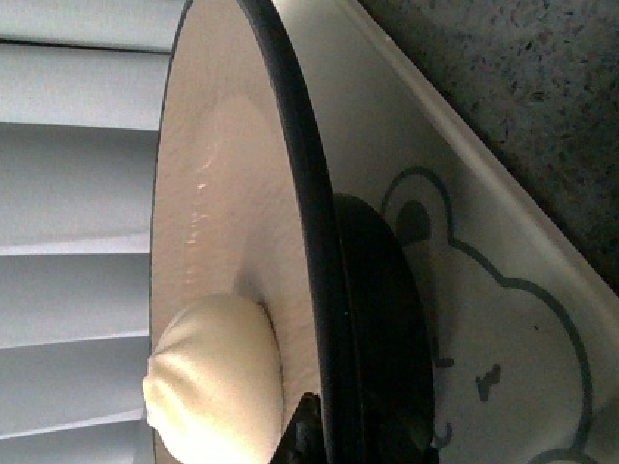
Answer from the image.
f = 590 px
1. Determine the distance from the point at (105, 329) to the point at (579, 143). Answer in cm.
43.3
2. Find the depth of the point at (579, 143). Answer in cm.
11.6
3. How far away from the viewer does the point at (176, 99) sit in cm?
21.8
